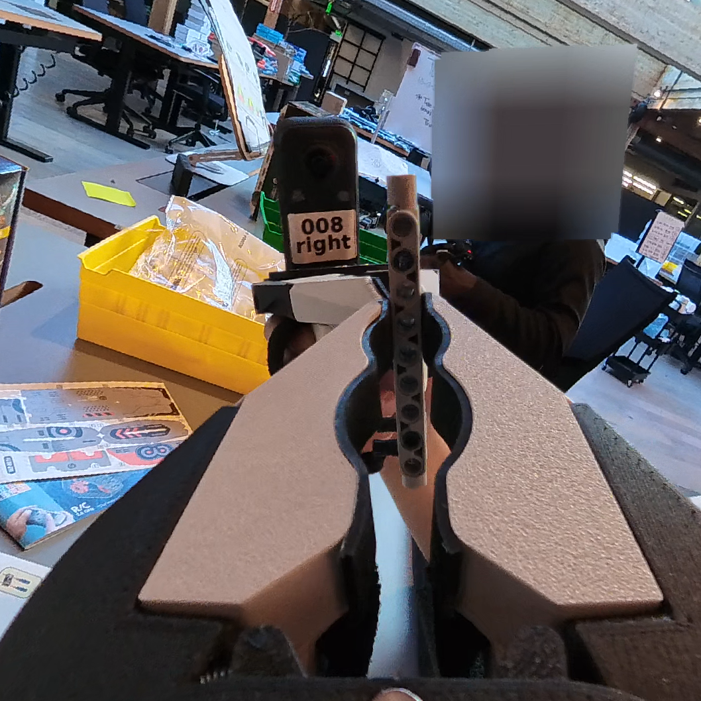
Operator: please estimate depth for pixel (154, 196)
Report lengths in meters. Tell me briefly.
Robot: Maybe 1.127 m.
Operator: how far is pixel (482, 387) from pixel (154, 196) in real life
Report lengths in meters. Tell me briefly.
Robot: Looks like 1.149 m.
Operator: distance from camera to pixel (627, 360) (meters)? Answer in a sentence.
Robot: The depth is 4.105 m.
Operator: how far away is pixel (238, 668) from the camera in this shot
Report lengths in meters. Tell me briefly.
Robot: Around 0.060 m.
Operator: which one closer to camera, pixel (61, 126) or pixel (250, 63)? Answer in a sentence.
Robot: It's pixel (250, 63).
